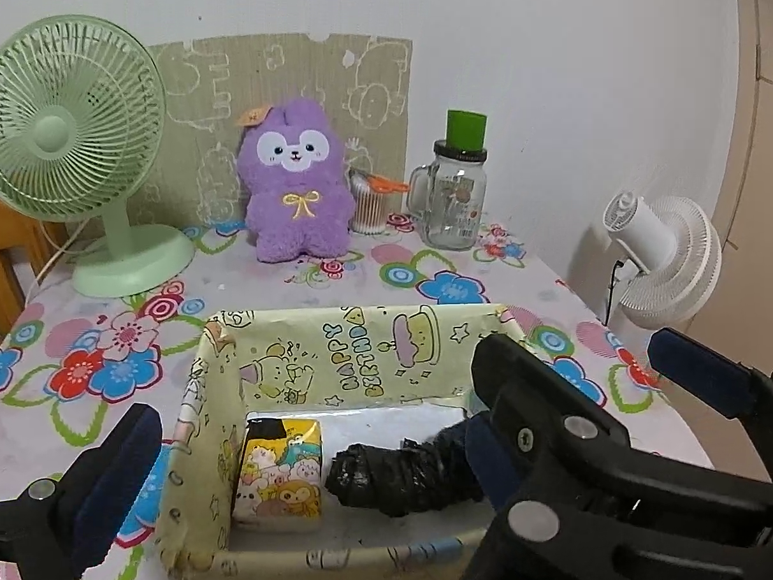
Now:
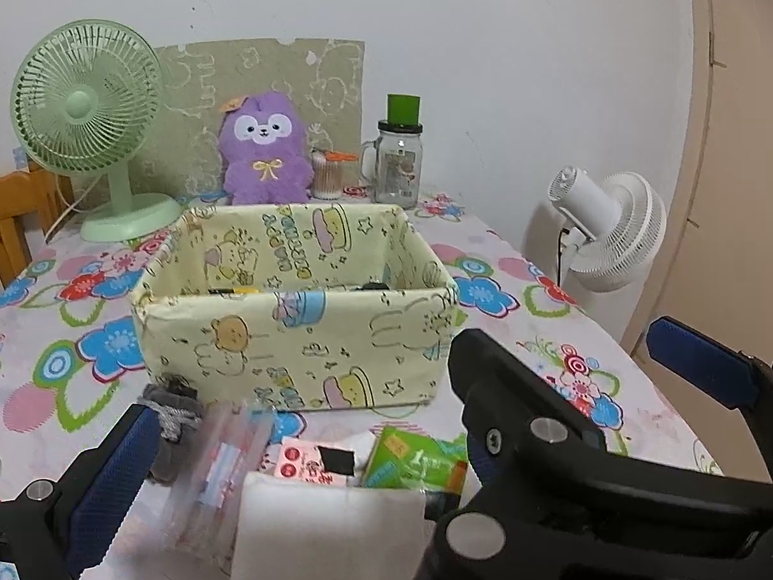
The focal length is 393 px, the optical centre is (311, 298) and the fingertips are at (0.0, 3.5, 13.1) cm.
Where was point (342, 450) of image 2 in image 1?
out of view
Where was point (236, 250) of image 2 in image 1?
[284, 367]
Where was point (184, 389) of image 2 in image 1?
out of view
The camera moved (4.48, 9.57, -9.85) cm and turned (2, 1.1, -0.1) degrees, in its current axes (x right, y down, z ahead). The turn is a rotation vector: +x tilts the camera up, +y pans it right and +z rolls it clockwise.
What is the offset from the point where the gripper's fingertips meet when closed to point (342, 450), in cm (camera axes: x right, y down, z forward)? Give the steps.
Same point in image 1: out of view, so can't triangulate
Depth ≈ 21.2 cm
Right of the camera ≈ 1.8 cm
Down from the camera ≈ 8.6 cm
From the fingertips = (right, down, depth) - fingertips = (1.8, 8.6, 21.2) - (0.0, 3.5, 13.1) = (1.8, 5.1, 8.1) cm
Between the fingers? no
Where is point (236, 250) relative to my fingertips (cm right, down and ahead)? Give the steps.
Same point in image 1: (284, 367)
Lens distortion: small
Corrected for the turn = (284, 367) rotated by (-2, -1.1, 0.1) degrees = (276, 381)
Shift in y = 381 - 250 = 131 px
Pixels from centre = 381 - 298 = 83 px
Depth = (focal length * move down - pixels from centre * move ahead) / shift = (393 * 9.57 - 83 * (-9.85)) / 131 = (3761.01 - (-817.55)) / 131 = 4578.56 / 131 = 35.0 cm
Right of the camera = (x - centre x) * depth / focal length = (236 - 311) * 35.0 / 393 = -6.7 cm
Down from the camera = (y - centre y) * depth / focal length = (250 - 298) * 35.0 / 393 = -4.3 cm
From the fingertips = (right, down, depth) - fingertips = (-6.7, -4.3, 35.0) - (0.0, 3.5, 13.1) = (-6.7, -7.8, 21.9) cm
Between the fingers? no
